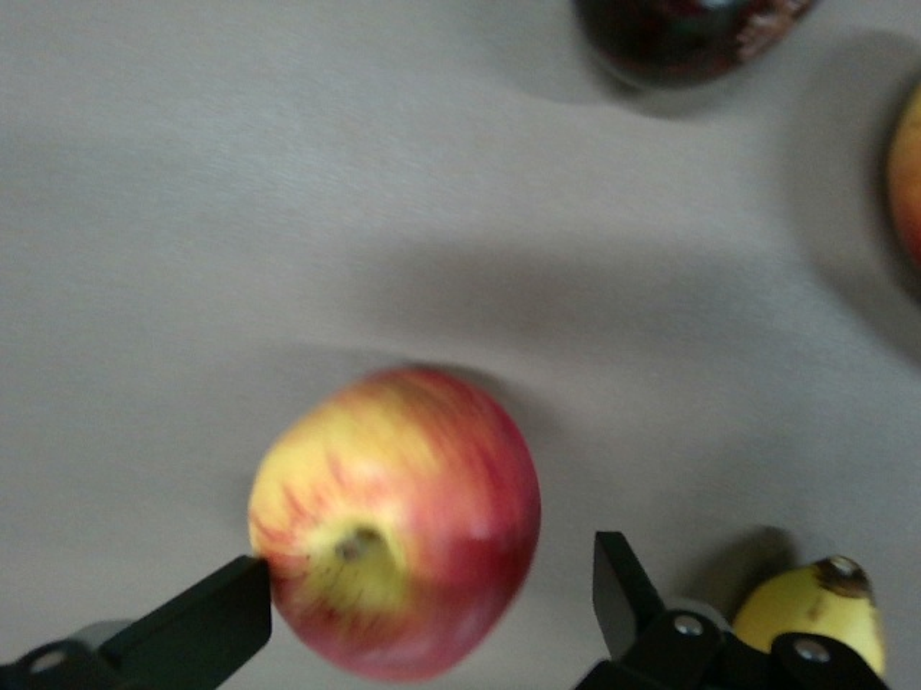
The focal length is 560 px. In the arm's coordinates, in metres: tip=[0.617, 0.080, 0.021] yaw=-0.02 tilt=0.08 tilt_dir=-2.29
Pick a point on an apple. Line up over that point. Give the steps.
Apple: pixel (396, 519)
Where the gripper would land: (430, 561)
Gap right in the image ~ -0.004 m
Gap up in the image ~ 0.029 m
Image right, in the arm's axes = (cos(yaw), sin(yaw)) = (cos(-0.02), sin(-0.02)) = (1.000, -0.020)
Image up, in the arm's axes = (-sin(yaw), cos(yaw)) = (0.020, 1.000)
Move = gap right * image right + gap up * image up = -0.004 * (1.000, -0.020) + 0.029 * (0.020, 1.000) = (-0.003, 0.029) m
Target = tip + move = (0.617, 0.080) + (-0.003, 0.029) = (0.614, 0.109) m
Length of the move = sqrt((-0.003)**2 + 0.029**2) = 0.029 m
Lined up to begin with (within 0.02 m)? 0.029 >= 0.02, so no
